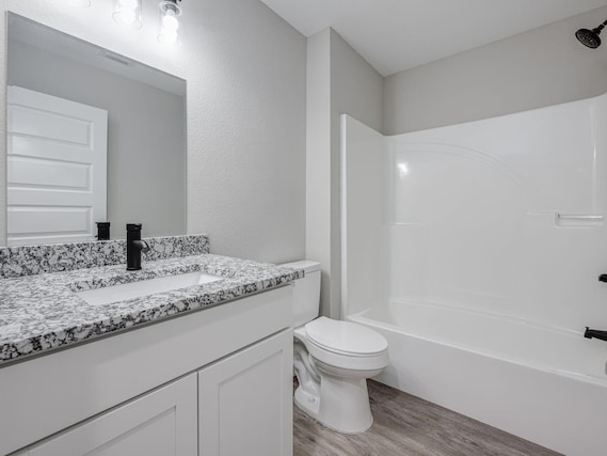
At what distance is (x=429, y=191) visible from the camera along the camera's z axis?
251 cm

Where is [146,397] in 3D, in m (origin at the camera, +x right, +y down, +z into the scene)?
(-0.37, 0.40, 0.69)

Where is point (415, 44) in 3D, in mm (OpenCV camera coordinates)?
(876, -1439, 2293)

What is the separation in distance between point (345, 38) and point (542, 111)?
150 cm

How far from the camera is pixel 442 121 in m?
2.52

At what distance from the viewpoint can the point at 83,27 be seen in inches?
43.0

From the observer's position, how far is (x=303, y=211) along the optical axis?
86.4 inches

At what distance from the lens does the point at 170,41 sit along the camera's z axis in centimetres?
134

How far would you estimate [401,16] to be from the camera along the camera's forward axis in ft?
6.45

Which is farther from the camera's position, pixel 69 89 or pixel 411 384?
pixel 411 384

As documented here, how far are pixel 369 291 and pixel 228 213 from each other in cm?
144

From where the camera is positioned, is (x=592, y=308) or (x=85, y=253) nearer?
(x=85, y=253)

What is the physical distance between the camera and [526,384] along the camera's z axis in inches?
60.1

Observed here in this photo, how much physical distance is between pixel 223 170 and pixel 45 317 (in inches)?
44.1

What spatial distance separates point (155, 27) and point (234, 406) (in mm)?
1583

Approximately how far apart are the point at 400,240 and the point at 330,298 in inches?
36.9

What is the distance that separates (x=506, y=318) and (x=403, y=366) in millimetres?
878

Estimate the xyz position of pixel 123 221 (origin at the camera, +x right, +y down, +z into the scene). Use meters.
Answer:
(-0.75, -0.03, 1.21)

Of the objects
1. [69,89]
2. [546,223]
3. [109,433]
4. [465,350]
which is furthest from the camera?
[546,223]

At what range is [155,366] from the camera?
2.32ft

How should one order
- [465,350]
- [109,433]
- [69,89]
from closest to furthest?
1. [109,433]
2. [69,89]
3. [465,350]

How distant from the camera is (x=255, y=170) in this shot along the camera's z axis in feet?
5.87

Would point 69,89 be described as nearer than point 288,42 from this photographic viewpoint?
Yes
